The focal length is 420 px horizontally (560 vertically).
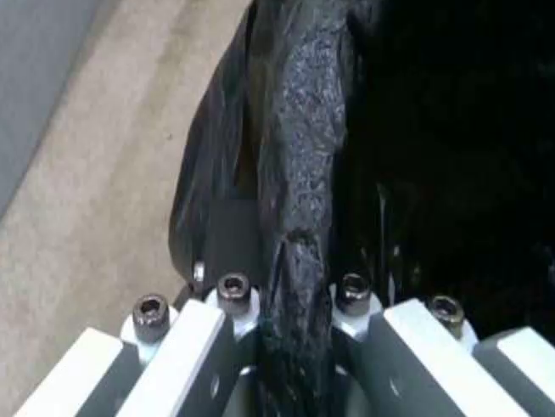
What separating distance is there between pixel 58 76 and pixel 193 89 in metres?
0.22

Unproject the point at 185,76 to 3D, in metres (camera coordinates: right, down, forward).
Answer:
(-0.156, -0.166, 0.678)

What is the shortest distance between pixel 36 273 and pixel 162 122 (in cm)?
24.4

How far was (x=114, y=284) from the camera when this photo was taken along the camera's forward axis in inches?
19.63

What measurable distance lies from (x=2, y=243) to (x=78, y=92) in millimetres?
227

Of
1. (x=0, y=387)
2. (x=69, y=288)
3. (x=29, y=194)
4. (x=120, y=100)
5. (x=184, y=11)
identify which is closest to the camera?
(x=0, y=387)

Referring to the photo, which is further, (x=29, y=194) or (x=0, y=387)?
(x=29, y=194)

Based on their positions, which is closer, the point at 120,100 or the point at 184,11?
the point at 120,100

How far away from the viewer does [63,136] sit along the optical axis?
0.61 meters

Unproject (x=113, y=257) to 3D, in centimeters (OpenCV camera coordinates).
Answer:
(-21.1, 4.7, 51.5)

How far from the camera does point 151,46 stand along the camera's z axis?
712 millimetres

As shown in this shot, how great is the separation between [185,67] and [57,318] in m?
0.37

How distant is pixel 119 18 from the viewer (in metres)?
0.74

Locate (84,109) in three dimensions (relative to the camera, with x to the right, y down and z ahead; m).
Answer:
(-0.312, -0.120, 0.635)

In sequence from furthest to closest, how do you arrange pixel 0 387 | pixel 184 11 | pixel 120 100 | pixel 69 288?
pixel 184 11
pixel 120 100
pixel 69 288
pixel 0 387

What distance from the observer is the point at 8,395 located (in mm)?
430

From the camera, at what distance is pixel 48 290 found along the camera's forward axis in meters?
0.49

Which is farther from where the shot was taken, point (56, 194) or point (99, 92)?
point (99, 92)

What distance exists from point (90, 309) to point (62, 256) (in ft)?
0.25

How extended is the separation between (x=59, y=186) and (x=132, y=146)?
11.2 centimetres

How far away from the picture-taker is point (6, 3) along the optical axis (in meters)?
0.49

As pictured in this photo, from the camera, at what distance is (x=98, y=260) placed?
20.17 inches

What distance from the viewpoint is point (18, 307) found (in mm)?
476
